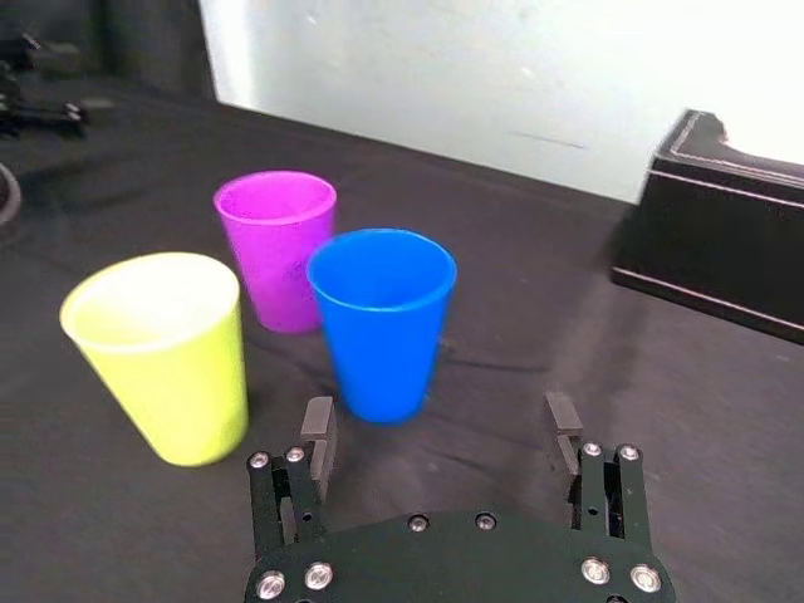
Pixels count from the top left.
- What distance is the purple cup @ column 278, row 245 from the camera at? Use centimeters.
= 25.3
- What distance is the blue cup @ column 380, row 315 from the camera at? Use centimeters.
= 19.3
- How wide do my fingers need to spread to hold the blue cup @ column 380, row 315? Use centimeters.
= 5.5
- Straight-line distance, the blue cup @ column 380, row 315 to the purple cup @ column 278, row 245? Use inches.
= 3.5
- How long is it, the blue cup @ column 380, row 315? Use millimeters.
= 92
